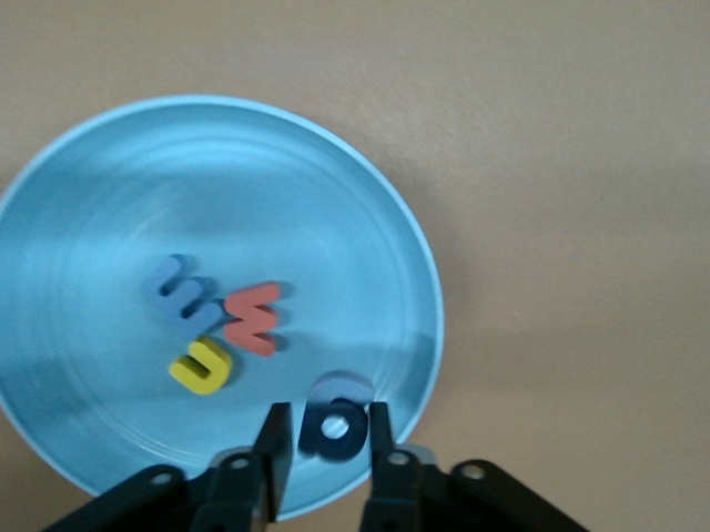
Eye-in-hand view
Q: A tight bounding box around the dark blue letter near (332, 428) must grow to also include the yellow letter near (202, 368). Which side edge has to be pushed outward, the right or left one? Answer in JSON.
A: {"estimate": "left"}
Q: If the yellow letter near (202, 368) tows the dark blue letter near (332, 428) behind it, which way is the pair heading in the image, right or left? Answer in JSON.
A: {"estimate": "left"}
